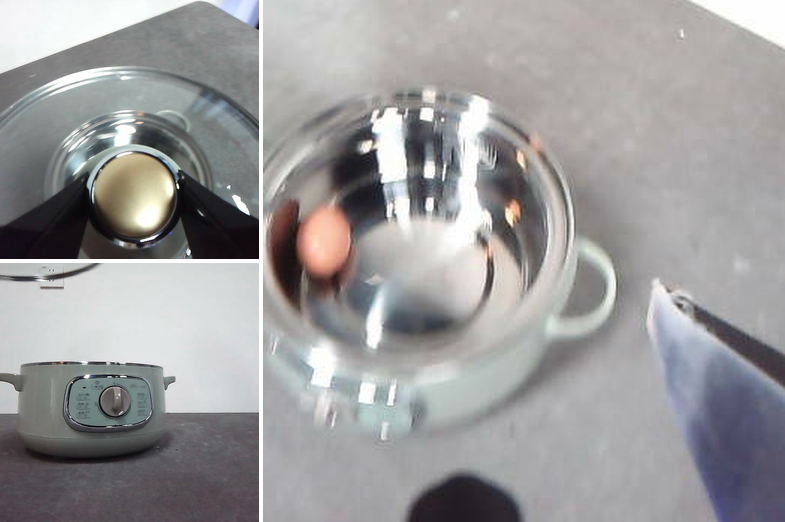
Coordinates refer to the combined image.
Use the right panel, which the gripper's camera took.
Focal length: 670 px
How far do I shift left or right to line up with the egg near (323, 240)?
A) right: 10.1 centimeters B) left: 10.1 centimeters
B
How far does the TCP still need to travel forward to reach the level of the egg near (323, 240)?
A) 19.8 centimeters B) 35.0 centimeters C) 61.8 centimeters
B
